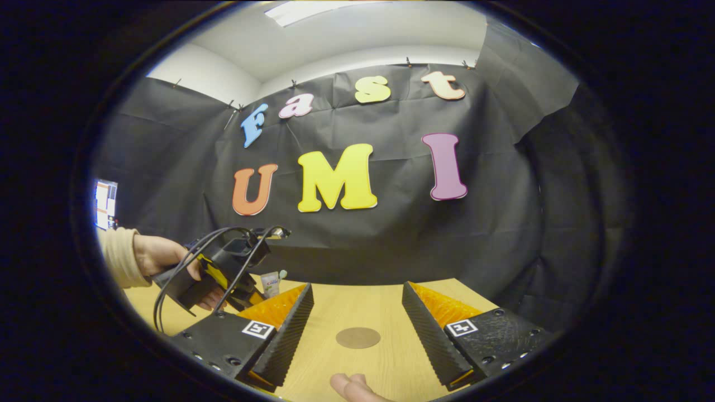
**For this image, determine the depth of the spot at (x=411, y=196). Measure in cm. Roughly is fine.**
approx. 67 centimetres

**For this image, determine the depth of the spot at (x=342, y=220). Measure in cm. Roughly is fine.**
approx. 72 centimetres

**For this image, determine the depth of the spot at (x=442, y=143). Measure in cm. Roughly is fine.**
approx. 66 centimetres

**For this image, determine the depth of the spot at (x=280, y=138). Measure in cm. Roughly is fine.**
approx. 93 centimetres

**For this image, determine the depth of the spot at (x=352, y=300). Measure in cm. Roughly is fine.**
approx. 51 centimetres

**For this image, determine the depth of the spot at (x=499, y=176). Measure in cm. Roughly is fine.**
approx. 57 centimetres

